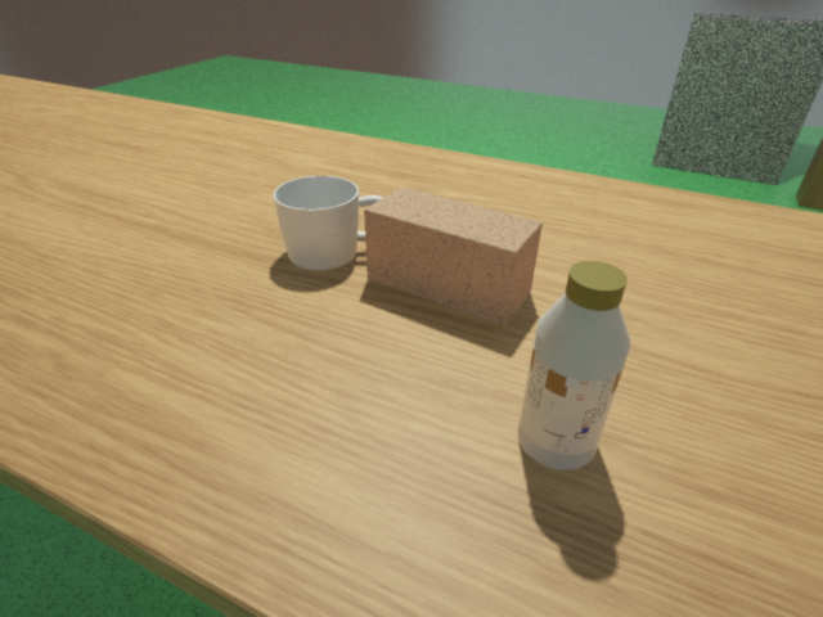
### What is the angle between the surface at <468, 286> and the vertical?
0°.

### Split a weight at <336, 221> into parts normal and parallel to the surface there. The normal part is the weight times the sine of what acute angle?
2°.

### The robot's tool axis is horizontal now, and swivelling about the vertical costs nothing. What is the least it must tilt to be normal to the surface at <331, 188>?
2°.

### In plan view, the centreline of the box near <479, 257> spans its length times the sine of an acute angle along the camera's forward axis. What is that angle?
31°.

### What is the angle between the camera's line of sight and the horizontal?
36°.

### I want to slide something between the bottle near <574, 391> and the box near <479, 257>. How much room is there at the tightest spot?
3.8 in.

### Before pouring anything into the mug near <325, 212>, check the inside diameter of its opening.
3.2 in.

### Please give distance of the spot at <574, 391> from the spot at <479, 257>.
6.6 in.

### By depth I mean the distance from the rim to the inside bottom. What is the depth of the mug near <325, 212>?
2.5 in.

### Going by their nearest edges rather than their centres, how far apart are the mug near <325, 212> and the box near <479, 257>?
0.2 in.

